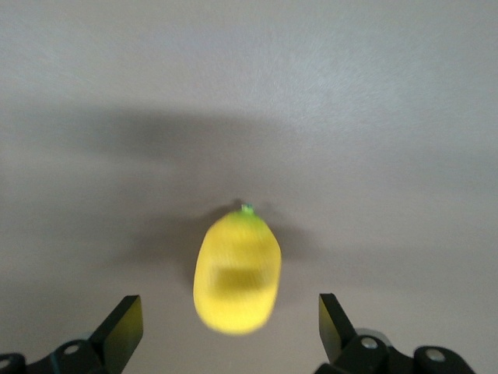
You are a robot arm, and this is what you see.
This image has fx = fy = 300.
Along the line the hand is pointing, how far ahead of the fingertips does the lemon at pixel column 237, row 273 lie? 0.8 inches
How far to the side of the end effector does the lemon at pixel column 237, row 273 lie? right 0.1 inches
